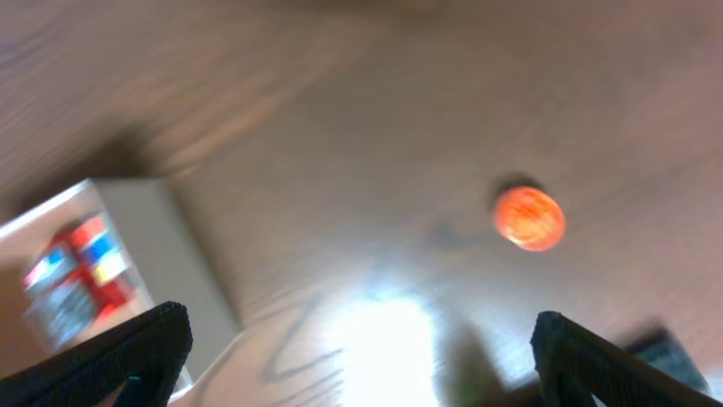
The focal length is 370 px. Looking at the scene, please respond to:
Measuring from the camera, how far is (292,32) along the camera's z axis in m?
0.359

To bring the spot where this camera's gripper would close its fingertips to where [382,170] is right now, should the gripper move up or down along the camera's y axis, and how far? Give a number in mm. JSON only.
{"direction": "up", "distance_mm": 66}

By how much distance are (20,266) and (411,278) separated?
434mm

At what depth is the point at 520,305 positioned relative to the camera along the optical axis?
36.0cm

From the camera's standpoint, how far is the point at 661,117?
332mm

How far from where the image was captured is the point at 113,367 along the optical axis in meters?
0.070

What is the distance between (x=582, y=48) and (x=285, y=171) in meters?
0.303

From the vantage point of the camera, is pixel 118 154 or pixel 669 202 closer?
pixel 669 202

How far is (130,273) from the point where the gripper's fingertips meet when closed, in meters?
0.274

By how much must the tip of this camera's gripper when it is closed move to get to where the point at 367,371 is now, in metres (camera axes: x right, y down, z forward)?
(0.010, 0.141, 0.286)

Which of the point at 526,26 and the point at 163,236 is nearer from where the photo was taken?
the point at 526,26

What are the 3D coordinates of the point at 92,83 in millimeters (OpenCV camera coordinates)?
(-281, -125, 383)

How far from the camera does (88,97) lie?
0.385 m

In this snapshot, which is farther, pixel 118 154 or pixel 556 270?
pixel 118 154

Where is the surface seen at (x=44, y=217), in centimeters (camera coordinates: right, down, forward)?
(-30.7, 1.5, 35.6)

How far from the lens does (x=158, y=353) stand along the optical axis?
84mm

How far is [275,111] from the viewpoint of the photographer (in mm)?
367

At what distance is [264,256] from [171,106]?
18.2 centimetres

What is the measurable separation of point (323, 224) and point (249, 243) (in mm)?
82

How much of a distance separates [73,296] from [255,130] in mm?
226

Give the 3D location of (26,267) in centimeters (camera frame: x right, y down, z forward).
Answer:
(-37.1, 7.3, 40.7)

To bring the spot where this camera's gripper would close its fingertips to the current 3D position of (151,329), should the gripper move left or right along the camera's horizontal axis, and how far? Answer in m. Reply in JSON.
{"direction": "left", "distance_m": 0.047}

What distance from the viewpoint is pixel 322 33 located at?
1.169ft

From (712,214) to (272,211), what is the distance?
41.6 cm

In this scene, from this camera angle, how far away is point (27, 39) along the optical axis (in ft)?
1.262
